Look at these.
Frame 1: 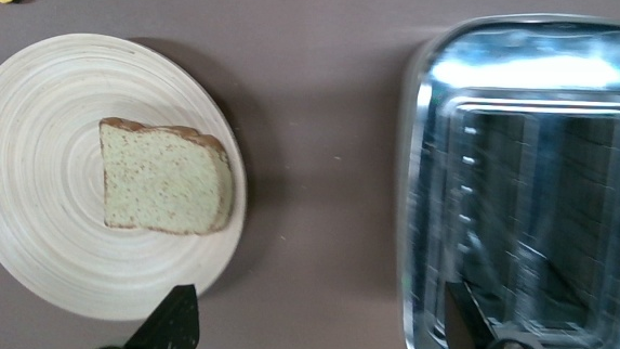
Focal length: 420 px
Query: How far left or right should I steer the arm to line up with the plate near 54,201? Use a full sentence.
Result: To be in line with the plate near 54,201, the fingertips should slide 12.4 inches left.
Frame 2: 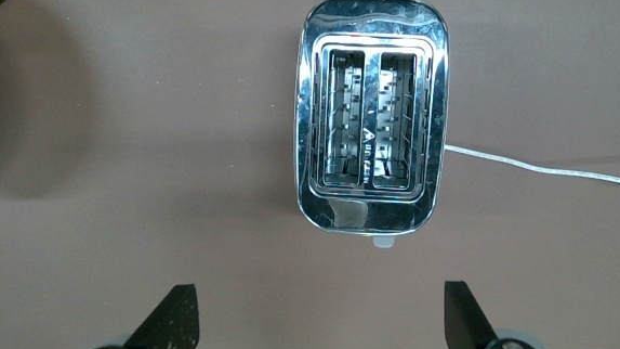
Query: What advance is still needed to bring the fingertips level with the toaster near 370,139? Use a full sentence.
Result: Measured along the approach axis, the fingertips are short of the toaster near 370,139 by 10.8 inches.
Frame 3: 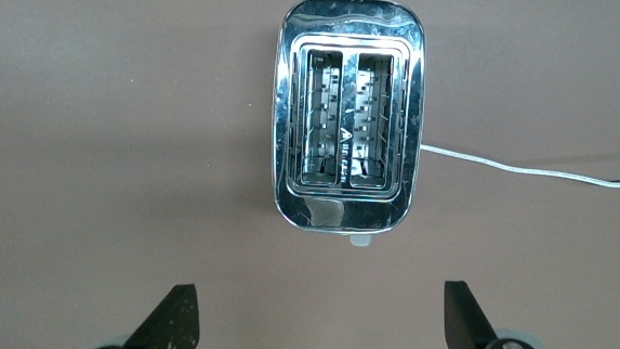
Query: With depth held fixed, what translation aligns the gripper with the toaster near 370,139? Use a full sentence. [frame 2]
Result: Pointing the fingers straight at the toaster near 370,139 calls for a shift of 1.4 inches right and 1.0 inches up.
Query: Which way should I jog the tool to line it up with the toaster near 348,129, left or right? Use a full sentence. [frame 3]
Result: Relative to the gripper, the toaster near 348,129 is on the right.
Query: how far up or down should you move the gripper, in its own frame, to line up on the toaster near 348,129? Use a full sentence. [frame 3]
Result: For the arm to point straight at the toaster near 348,129, its up/down shift in the gripper's own frame is 1.4 inches up.
